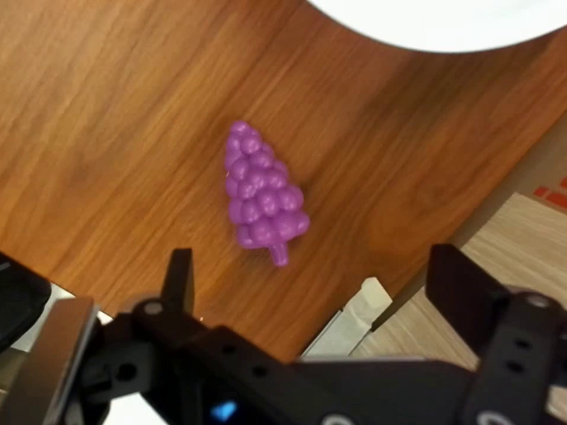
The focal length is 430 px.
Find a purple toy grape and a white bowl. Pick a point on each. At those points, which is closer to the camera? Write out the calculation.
Purple toy grape: at (267, 216), depth ≈ 23.7 cm
White bowl: at (430, 25), depth ≈ 17.5 cm
Comparison: 17.5 < 23.7
Closer to the camera: white bowl
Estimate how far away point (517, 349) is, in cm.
9.0
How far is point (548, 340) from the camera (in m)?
0.093
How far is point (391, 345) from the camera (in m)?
0.260
